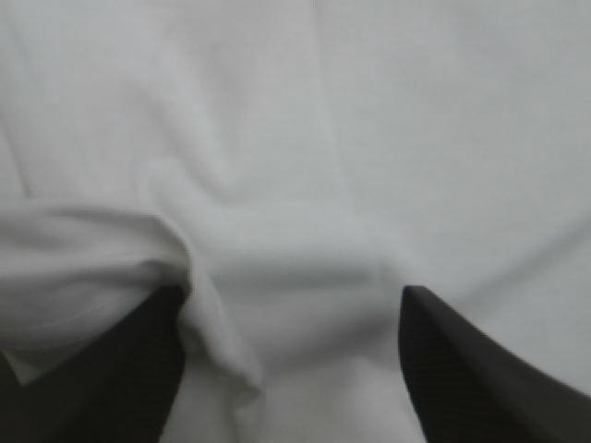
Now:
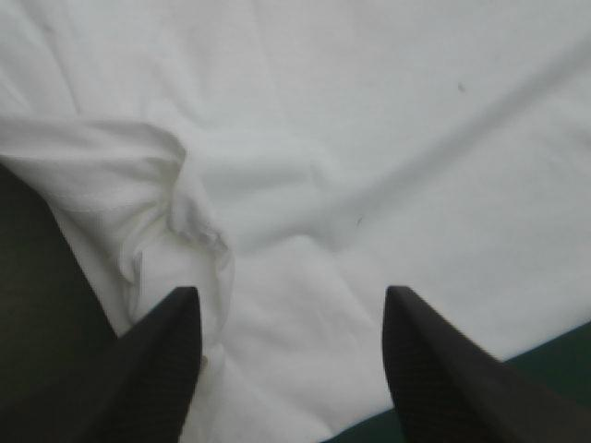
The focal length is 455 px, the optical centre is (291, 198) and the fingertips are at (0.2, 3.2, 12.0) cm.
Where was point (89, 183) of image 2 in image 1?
[53, 305]
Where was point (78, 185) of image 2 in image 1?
[36, 311]
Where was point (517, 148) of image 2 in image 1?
out of view
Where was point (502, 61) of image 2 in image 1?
out of view
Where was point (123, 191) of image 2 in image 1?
[102, 309]
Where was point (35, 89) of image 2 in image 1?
out of view
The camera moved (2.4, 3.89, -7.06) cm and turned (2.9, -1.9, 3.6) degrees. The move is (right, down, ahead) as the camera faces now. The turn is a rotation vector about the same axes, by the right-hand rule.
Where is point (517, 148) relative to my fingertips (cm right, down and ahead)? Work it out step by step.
In image 1: out of view, so can't triangulate
Estimated depth ~ 22.8 cm
Right of the camera = (x - centre x) * depth / focal length = (517 - 291) * 22.8 / 455 = 11.3 cm
Down from the camera = (y - centre y) * depth / focal length = (148 - 198) * 22.8 / 455 = -2.5 cm
Offset = (right, down, depth) - fingertips = (11.3, -2.5, 22.8) - (0.2, 3.2, 12.0) = (11.1, -5.7, 10.8) cm
Between the fingers? no
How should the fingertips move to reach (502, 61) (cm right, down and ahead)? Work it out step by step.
In image 1: out of view, so can't triangulate
Estimated depth ~ 22.2 cm
Right of the camera = (x - centre x) * depth / focal length = (502 - 291) * 22.2 / 455 = 10.3 cm
Down from the camera = (y - centre y) * depth / focal length = (61 - 198) * 22.2 / 455 = -6.7 cm
Offset = (right, down, depth) - fingertips = (10.3, -6.7, 22.2) - (0.2, 3.2, 12.0) = (10.1, -9.9, 10.2) cm
Between the fingers? no
